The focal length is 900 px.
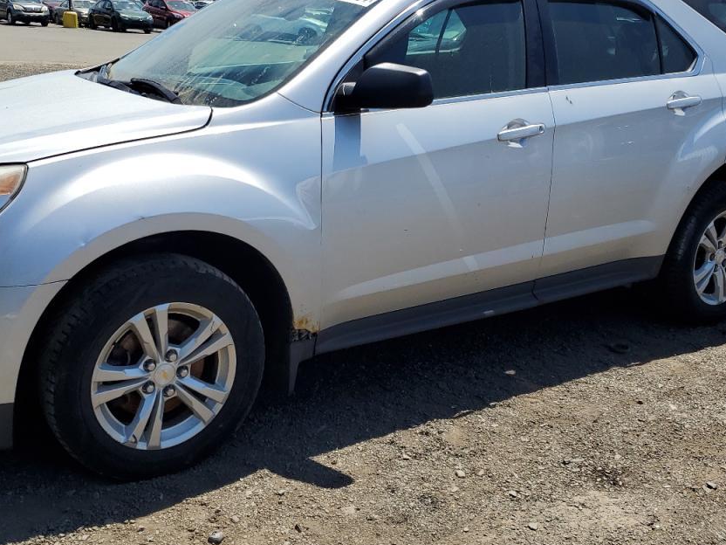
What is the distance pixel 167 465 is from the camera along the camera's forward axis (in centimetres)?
315

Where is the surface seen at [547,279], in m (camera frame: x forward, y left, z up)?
(4.13, -0.83, -0.03)

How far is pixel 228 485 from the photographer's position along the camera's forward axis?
10.4 feet

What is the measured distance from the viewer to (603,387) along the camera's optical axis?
163 inches

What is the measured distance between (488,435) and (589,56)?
70.3 inches

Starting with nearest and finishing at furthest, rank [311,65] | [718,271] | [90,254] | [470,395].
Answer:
1. [90,254]
2. [311,65]
3. [470,395]
4. [718,271]

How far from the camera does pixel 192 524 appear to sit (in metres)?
2.94

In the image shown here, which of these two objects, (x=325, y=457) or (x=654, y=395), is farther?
(x=654, y=395)

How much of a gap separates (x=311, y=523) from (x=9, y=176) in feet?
4.83

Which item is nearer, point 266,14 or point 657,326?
point 266,14

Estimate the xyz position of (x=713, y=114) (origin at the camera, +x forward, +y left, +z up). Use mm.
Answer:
(4476, -1714, 774)

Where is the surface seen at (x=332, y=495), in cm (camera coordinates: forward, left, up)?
(316, 11, -77)

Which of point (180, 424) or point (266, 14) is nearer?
point (180, 424)

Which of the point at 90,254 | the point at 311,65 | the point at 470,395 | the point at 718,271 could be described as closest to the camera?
the point at 90,254

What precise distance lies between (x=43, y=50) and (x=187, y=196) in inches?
865

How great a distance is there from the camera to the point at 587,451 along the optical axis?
11.7 ft

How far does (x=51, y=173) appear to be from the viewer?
2.80 meters

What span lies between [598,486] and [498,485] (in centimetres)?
36

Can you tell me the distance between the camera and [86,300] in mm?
2821

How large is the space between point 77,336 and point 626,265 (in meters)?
2.70

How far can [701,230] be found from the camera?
457 centimetres

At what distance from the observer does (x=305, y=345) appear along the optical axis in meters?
3.44

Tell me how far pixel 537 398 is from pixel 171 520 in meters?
1.74
